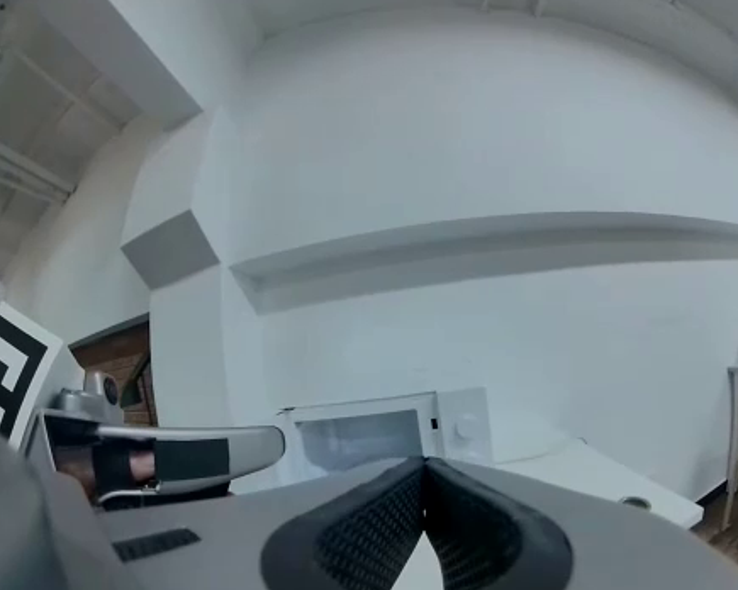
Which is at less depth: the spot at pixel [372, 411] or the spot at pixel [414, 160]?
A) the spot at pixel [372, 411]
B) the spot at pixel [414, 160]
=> A
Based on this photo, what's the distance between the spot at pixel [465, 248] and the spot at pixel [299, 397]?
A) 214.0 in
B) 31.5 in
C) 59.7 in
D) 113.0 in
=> B
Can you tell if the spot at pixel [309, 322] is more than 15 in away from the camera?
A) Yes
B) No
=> A
